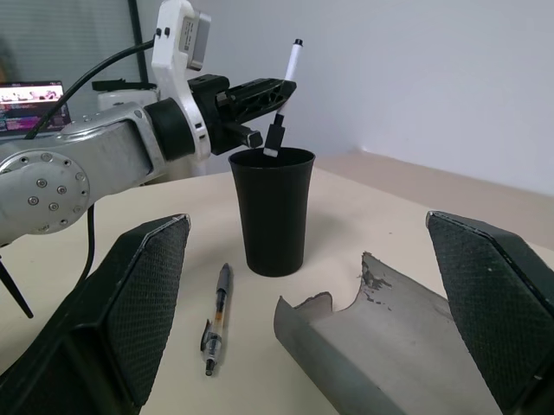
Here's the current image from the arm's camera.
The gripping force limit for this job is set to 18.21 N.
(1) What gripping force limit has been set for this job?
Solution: 18.21 N
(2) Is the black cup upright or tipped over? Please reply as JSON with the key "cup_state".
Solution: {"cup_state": "upright"}
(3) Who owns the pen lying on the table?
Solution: I can't tell from the photo who owns that pen.
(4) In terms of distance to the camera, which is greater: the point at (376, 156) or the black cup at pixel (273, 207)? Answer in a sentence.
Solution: That's the point at (376, 156).
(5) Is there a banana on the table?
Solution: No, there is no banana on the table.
